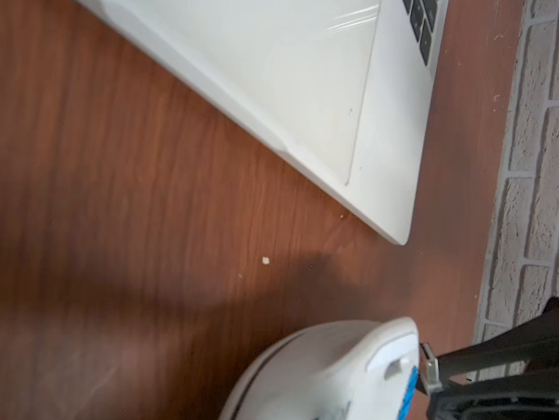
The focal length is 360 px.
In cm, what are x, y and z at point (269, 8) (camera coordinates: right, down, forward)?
(-0.3, -4.8, 10.0)

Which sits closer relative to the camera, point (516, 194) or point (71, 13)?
point (71, 13)

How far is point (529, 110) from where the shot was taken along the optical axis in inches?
25.89

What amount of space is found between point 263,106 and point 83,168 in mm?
48

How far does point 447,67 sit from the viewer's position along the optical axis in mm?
275

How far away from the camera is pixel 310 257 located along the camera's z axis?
0.137 metres

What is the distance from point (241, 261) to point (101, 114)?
0.169 ft

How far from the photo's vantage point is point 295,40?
10.9 centimetres

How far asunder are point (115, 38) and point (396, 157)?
138 millimetres

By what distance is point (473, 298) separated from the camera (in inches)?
20.76

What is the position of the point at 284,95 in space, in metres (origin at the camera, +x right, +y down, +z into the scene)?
(0.001, -0.030, 0.106)

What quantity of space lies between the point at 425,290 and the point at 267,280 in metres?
0.213

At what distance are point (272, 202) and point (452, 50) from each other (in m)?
0.238

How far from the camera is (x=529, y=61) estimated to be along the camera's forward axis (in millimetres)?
670

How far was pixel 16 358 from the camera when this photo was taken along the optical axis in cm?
6.0

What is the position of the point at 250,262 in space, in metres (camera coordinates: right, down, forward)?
(-0.009, 0.016, 0.109)

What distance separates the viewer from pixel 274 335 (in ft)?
0.396

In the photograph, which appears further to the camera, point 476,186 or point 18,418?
point 476,186

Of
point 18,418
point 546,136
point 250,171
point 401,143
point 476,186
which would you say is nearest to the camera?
point 18,418

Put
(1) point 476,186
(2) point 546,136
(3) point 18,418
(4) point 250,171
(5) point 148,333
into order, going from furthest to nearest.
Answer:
1. (2) point 546,136
2. (1) point 476,186
3. (4) point 250,171
4. (5) point 148,333
5. (3) point 18,418

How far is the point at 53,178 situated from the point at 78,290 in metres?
0.020

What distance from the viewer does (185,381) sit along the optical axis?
90 mm

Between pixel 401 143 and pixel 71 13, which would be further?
pixel 401 143
